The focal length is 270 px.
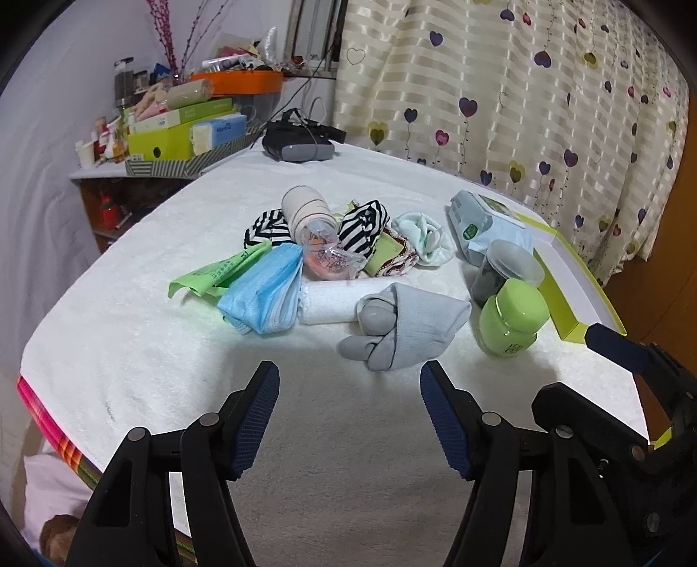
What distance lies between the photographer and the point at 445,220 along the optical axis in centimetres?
39.1

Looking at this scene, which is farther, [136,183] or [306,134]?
[136,183]

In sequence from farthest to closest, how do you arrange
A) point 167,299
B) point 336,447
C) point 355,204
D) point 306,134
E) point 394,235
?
1. point 306,134
2. point 355,204
3. point 394,235
4. point 167,299
5. point 336,447

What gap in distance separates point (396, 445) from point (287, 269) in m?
0.149

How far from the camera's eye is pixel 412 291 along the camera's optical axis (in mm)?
192

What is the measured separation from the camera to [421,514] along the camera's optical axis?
0.119m

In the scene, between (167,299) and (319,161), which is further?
(319,161)

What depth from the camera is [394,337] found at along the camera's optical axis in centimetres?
17.5

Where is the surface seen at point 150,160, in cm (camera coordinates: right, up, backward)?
(-41.4, 28.2, -39.4)

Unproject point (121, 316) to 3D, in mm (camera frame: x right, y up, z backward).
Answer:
(-205, -18, -178)

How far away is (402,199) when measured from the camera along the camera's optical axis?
41.4cm

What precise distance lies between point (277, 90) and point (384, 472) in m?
0.972

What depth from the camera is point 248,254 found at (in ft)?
0.680

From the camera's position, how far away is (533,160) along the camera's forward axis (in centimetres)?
62.9

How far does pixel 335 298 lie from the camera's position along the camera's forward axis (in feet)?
0.673

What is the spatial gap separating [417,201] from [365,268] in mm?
237

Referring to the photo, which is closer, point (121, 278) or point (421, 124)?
point (121, 278)

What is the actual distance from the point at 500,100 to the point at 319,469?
87.3 centimetres

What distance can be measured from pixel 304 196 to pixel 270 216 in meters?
0.049

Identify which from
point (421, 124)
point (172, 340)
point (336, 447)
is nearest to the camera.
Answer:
point (336, 447)

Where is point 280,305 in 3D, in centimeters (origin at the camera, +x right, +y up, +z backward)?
(-4.7, -0.7, -18.4)

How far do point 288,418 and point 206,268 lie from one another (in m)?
0.126

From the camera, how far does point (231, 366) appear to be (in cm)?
17.4
